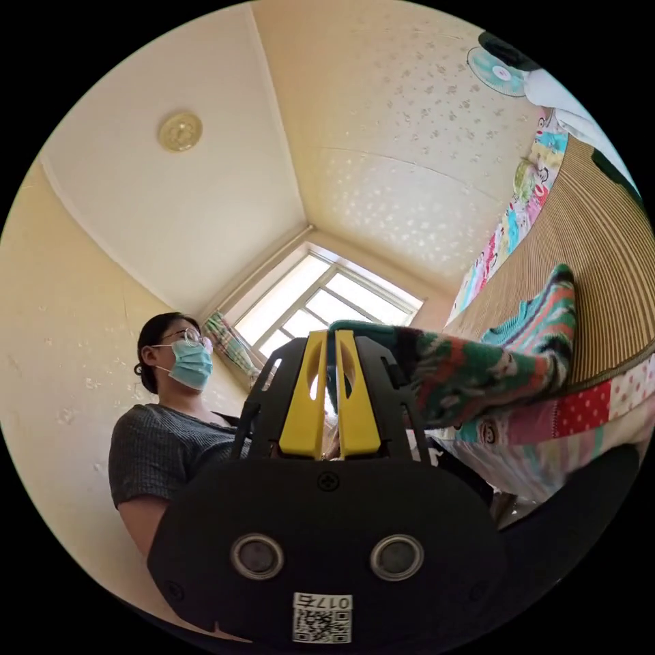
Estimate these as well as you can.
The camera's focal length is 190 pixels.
**Where along the depth axis is point column 288, row 247, counting from the camera (metres)?**
2.85

**Where along the depth axis is point column 278, row 327, counting from the camera (metres)?**
2.61

**Where along the depth axis is point column 381, row 267, counting from the camera (metres)?**
2.42

